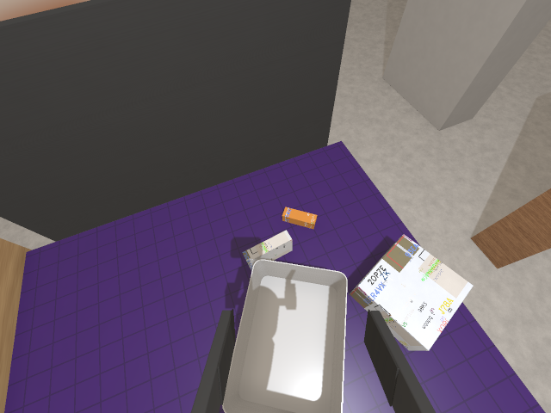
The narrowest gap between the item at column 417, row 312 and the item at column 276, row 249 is 15.3 centimeters.
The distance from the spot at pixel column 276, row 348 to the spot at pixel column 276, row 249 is 19.0 centimeters.
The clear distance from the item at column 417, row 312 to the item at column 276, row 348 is 2.4 centimeters.
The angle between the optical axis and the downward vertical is 30 degrees.
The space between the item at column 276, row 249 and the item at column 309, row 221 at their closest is 5.0 centimeters.
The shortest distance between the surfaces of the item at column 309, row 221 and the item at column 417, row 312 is 15.4 centimeters.
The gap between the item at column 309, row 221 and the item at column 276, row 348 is 12.7 centimeters.
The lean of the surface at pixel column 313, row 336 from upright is 90 degrees.
